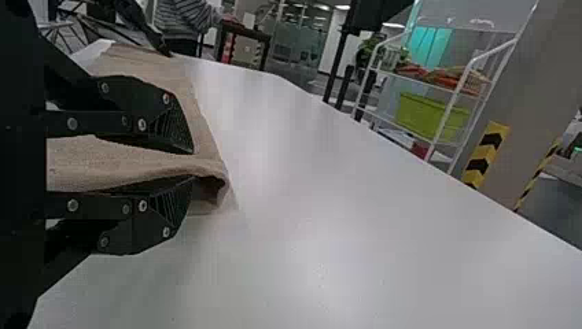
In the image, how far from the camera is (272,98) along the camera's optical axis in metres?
0.710

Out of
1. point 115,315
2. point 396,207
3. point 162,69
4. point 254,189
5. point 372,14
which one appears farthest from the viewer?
point 372,14

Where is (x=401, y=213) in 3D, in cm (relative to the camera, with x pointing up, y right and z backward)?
(-5.2, 11.1, -31.1)

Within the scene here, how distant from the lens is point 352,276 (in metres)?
0.201

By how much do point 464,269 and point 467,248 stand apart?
0.133ft

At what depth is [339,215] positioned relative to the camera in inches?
10.76

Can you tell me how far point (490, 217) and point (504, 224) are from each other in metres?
0.016

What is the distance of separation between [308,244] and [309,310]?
0.192 feet

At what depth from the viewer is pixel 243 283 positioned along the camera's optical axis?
17.2cm

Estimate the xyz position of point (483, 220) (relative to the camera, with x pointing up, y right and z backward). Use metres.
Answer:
(-0.067, 0.222, -0.349)

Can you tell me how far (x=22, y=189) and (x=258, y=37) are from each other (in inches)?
85.22

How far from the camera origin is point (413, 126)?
1.723m

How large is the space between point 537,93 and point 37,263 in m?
2.489

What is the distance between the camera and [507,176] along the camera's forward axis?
2191mm

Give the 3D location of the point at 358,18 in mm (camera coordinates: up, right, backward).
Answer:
(1086, 474, -2220)

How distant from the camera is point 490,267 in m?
0.255

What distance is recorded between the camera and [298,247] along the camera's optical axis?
8.47 inches

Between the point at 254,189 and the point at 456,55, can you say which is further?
the point at 456,55

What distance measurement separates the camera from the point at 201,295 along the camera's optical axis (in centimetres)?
15.7

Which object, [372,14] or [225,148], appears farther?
[372,14]

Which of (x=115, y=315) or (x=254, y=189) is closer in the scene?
(x=115, y=315)

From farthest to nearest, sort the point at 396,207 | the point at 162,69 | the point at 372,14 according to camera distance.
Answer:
the point at 372,14, the point at 162,69, the point at 396,207

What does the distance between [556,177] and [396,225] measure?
6.904 m
